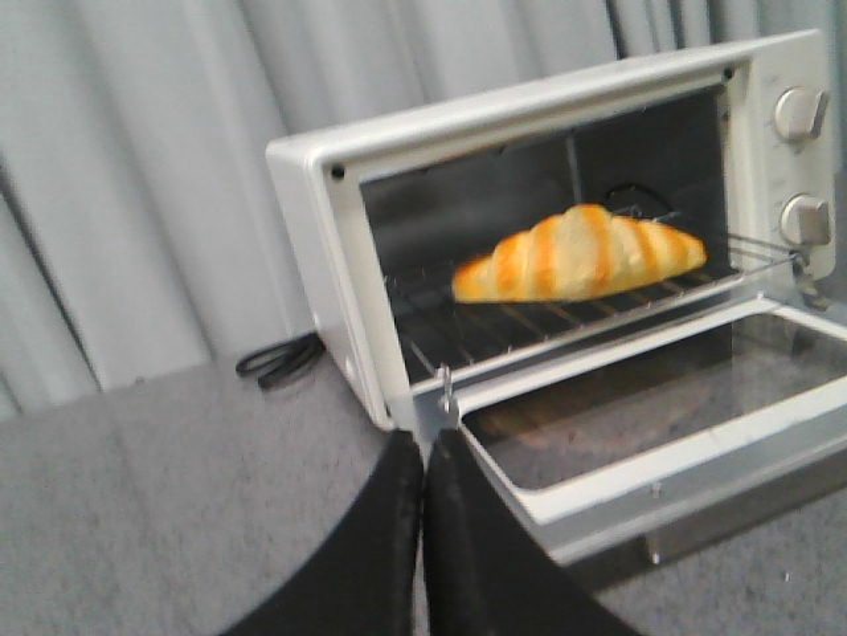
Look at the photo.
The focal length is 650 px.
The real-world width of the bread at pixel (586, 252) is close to 5.6 centimeters.
